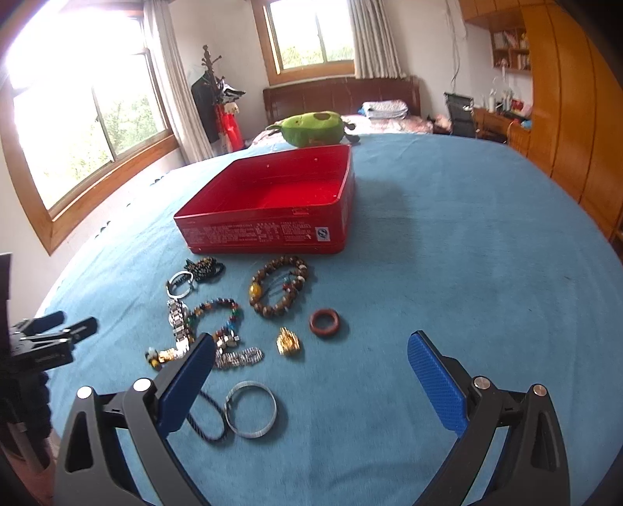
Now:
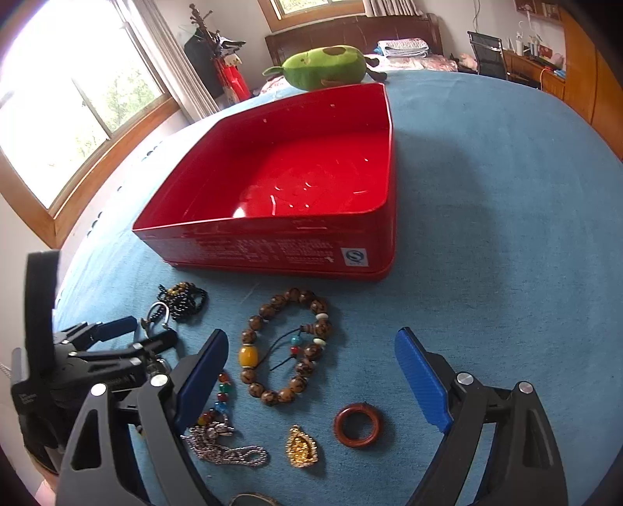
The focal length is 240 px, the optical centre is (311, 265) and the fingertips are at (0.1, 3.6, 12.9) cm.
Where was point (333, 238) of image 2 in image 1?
[311, 221]
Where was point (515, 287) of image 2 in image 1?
[424, 254]
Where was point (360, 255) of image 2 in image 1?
[325, 232]
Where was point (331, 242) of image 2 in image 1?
[310, 223]
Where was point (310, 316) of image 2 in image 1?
[295, 269]
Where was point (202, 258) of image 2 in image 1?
[225, 241]
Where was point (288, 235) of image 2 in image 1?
[287, 219]
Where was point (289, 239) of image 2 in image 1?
[288, 222]
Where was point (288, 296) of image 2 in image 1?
[282, 259]
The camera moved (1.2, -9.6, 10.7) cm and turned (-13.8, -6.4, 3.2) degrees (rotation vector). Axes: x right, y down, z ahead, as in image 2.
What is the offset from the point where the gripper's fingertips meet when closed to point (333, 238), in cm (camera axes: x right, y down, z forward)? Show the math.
Same point in image 1: (311, 221)
Lens distortion: small
Without the rotation = (311, 221) rotated by (13.8, 6.4, -3.2) degrees = (335, 156)
Shift in y = 156 - 238 = -82 px
Pixels from centre = 156 - 265 = -109 px
Depth = (focal length · move down - pixels from centre · move ahead) / shift = (240 · (-9.6) - (-109) · 10.7) / (-82) = (-2304 - (-1166.3)) / (-82) = -1137.7 / (-82) = 13.9 cm
Right of the camera = (x - centre x) · depth / focal length = (333 - 311) · 13.9 / 240 = 1.3 cm
Down from the camera = (y - centre y) · depth / focal length = (238 - 265) · 13.9 / 240 = -1.6 cm
Offset = (right, down, depth) - fingertips = (1.3, -1.6, 13.9) - (0.1, 3.6, 12.9) = (1.2, -5.2, 1.0) cm
Is that point where the fingertips would close? no
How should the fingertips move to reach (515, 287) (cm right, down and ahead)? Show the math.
Same point in image 1: (424, 254)
Lens distortion: too large to triangulate
Depth ≈ 12.6 cm
Right of the camera ≈ 14.7 cm
Down from the camera ≈ 1.5 cm
Offset = (right, down, depth) - fingertips = (14.7, 1.5, 12.6) - (0.1, 3.6, 12.9) = (14.6, -2.1, -0.3) cm
Is that point where the fingertips would close? no
